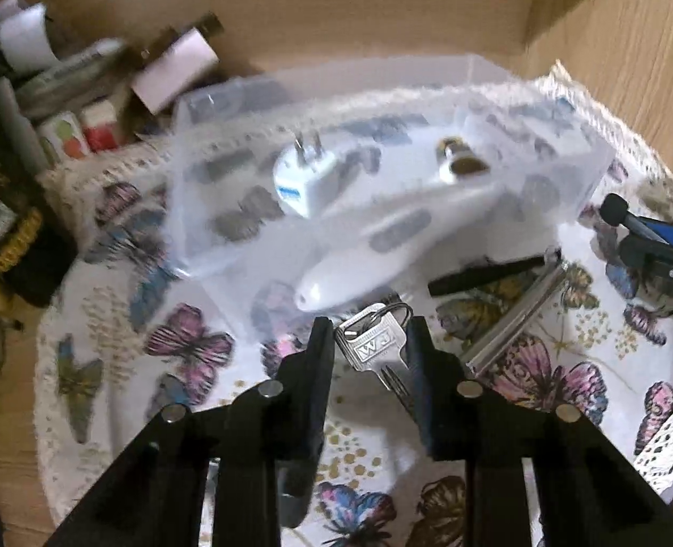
Who is nearer to the camera, the point at 525,84 or the point at 510,369?
Answer: point at 510,369
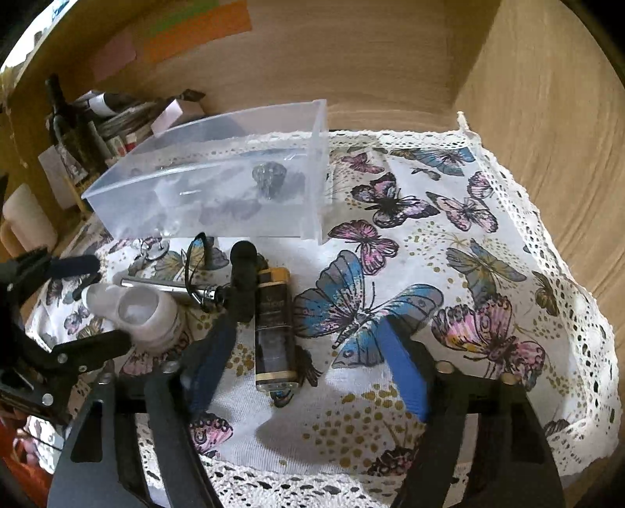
Who is nearer to the camera, the point at 349,410 or the point at 391,188?
Answer: point at 349,410
